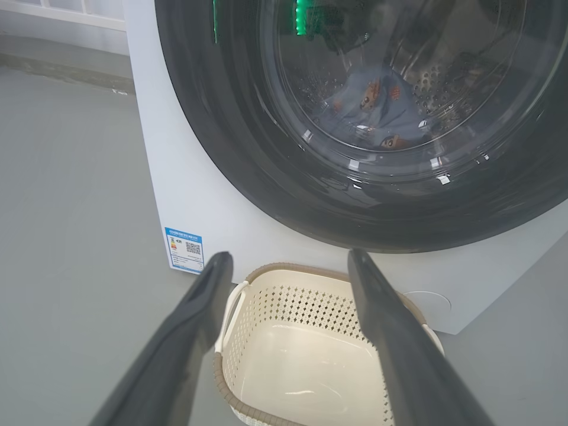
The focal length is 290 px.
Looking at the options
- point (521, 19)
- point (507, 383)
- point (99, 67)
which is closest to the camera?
point (521, 19)

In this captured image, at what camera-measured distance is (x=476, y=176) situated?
0.317 m

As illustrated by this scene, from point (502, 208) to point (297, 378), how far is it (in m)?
0.388

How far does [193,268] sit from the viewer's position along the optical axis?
54.7 centimetres

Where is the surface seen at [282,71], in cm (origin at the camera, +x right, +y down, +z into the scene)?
(-0.1, -16.6, 33.0)

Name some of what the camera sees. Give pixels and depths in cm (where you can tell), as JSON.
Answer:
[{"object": "clear glass bowl window", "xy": [481, 118]}, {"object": "light blue bear-print clothes", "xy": [376, 112], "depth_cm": 41.5}, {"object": "washing machine door", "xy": [233, 148], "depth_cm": 33.2}, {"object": "perforated steel drum", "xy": [447, 77]}]

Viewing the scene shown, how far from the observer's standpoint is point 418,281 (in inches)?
17.88

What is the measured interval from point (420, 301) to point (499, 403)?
0.710ft

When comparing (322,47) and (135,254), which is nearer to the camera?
(322,47)

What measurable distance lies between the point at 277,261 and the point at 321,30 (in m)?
0.345

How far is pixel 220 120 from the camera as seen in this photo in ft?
1.039

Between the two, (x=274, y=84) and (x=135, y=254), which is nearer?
(x=274, y=84)

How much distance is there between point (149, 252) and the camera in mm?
603

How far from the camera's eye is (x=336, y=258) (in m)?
0.455

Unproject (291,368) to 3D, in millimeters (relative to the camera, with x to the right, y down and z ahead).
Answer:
(13, 258, 479)

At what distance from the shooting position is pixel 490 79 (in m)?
0.306

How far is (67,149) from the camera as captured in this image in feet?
2.503

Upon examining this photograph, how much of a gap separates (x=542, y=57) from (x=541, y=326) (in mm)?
610
